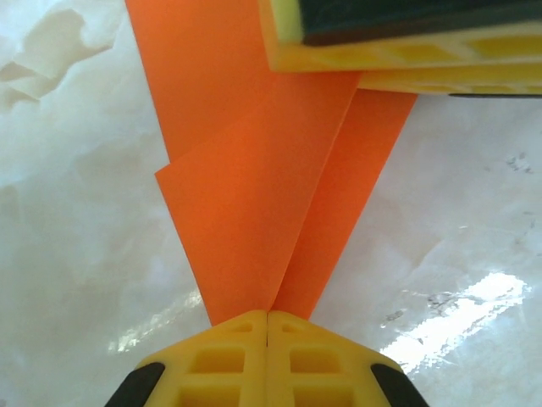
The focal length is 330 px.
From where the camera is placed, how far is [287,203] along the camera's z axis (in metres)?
0.103

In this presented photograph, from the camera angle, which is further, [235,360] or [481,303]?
[481,303]

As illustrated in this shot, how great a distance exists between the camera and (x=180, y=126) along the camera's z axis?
120mm

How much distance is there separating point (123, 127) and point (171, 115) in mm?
19

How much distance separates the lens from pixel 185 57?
12.1 cm

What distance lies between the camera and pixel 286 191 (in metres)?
0.103

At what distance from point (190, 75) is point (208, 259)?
6.6cm

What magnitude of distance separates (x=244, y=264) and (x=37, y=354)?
80 millimetres

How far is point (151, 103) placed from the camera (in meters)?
0.123

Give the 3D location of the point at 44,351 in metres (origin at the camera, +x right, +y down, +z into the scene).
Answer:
(-0.077, 0.050, 0.114)

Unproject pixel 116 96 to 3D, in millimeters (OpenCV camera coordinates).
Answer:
(-56, -41, 124)

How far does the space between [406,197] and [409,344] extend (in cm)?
4.9

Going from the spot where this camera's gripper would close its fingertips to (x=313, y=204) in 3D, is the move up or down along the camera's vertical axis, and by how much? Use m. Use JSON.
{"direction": "up", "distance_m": 0.035}

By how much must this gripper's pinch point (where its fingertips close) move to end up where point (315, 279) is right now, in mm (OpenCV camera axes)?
(16, -10, 19)

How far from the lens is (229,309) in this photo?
110 mm

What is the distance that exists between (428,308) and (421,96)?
0.074m

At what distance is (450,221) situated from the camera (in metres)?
0.114

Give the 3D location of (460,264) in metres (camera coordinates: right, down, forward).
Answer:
(0.066, 0.020, 0.112)

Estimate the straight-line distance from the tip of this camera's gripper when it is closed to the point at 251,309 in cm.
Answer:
1.5

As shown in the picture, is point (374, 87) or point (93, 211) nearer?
point (374, 87)

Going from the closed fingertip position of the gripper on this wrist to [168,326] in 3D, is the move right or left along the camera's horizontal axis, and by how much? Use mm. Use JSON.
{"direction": "left", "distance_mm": 34}

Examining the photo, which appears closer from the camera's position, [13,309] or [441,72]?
[441,72]

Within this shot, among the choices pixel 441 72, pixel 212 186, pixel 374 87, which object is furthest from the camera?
pixel 212 186

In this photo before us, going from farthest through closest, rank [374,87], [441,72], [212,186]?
[212,186], [374,87], [441,72]

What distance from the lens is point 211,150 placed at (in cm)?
11.2

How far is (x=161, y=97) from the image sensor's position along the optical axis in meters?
0.122
